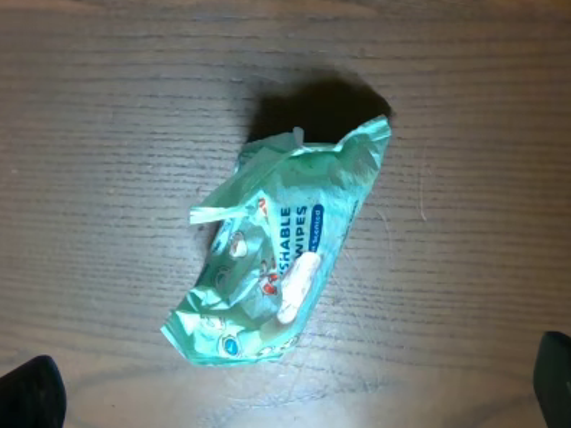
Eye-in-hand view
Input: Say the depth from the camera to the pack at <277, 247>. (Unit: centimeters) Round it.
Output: 16cm.
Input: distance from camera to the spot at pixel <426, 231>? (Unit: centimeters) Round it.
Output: 21cm.
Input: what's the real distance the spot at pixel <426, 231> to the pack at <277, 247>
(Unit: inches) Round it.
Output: 3in.
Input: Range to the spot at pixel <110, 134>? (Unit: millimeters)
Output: 197mm.
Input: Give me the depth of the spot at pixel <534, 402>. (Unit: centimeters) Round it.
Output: 25cm.
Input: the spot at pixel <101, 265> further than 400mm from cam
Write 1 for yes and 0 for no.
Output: 0
